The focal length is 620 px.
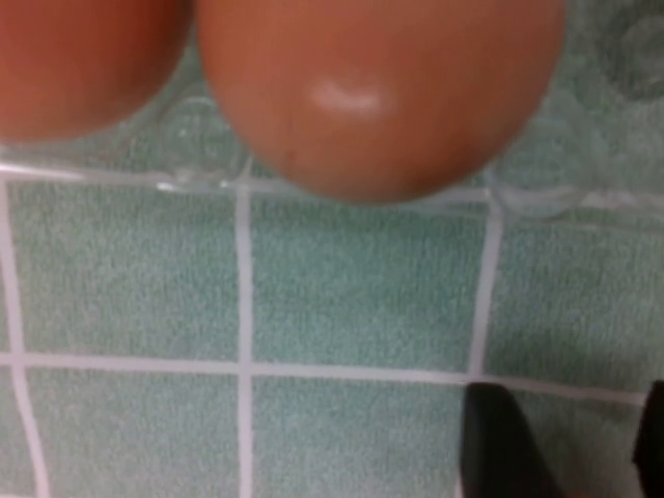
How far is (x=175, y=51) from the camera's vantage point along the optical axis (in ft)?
0.282

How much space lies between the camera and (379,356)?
132 mm

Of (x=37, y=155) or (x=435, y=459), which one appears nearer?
(x=37, y=155)

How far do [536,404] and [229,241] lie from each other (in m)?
0.074

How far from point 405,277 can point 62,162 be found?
71 millimetres

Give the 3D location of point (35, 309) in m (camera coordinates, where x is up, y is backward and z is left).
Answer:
(-0.011, -0.131, 0.060)

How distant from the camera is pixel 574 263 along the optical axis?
0.123 metres

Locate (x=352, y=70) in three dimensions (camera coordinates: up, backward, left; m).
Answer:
(0.021, -0.072, -0.003)

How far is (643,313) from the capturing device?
12.6 centimetres

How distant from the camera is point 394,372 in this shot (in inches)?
5.23

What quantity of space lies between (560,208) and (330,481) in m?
0.078

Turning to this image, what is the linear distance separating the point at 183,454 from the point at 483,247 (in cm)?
8.1

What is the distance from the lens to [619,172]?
0.117 m

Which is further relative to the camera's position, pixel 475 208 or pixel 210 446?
pixel 210 446

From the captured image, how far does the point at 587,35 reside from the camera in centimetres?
10.9

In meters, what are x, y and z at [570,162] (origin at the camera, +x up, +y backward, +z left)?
(0.017, -0.117, -0.046)

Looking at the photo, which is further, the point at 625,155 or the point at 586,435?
the point at 586,435

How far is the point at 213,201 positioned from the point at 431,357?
0.181 ft

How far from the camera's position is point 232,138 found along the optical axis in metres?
0.119

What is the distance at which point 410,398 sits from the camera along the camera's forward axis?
13.5 centimetres
